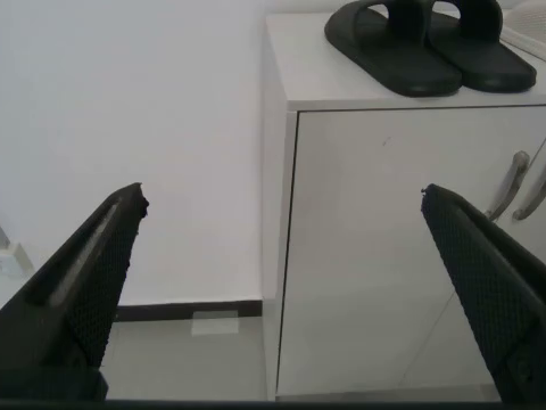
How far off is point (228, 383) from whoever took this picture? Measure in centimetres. 82 cm
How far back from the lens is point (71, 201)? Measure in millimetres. 657 mm
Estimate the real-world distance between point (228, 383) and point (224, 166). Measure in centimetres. 50 cm
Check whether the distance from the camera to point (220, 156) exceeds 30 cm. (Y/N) Y
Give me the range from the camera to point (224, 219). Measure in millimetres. 716 mm
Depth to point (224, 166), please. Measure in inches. 25 in
